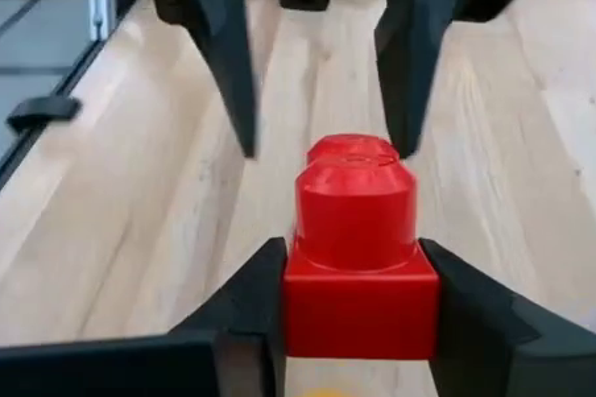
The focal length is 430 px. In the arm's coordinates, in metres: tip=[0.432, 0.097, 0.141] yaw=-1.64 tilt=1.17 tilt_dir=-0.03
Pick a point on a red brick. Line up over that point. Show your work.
Red brick: at (357, 255)
Spot straight below the gripper: (358, 256)
Error right in the picture ≈ 0.000 m
Error up in the picture ≈ -0.016 m
Picture right, in the arm's axes = (cos(yaw), sin(yaw)) = (cos(-1.64), sin(-1.64)) = (-0.069, -0.998)
Picture up, in the arm's axes = (-sin(yaw), cos(yaw)) = (0.998, -0.069)
Move = error right × picture right + error up × picture up = 0.000 × (-0.069, -0.998) + (-0.016) × (0.998, -0.069) = (-0.016, 0.001) m
Goal = tip + move = (0.432, 0.097) + (-0.016, 0.001) = (0.416, 0.098) m
Length of the move = √((-0.016)² + 0.001²) = 0.016 m
Lined up before the move (within 0.02 m)? 0.016 < 0.02, so yes
